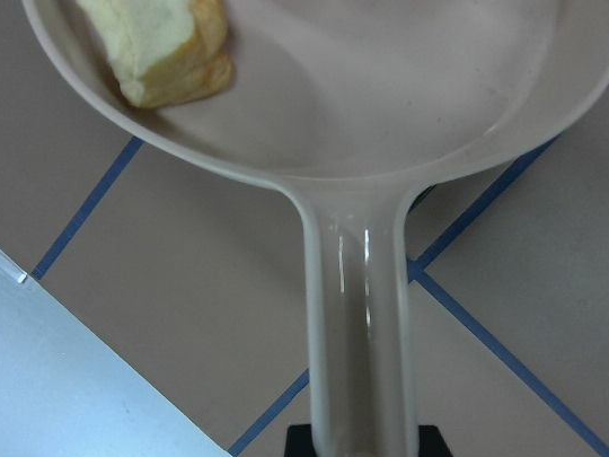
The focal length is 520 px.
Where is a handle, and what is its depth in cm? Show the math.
Position in the image: (365, 437)
Opposite edges: (310, 365), (409, 361)
Span in pixels = √((409 - 310)² + (365 - 361)²) = 99 px
Actual span ≈ 2.8 cm
Depth = focal length · actual span / span in pixels = 520 · 2.8 / 99 = 14.7 cm
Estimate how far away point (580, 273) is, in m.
0.404
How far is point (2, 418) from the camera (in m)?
1.382
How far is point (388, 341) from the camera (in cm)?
14.5
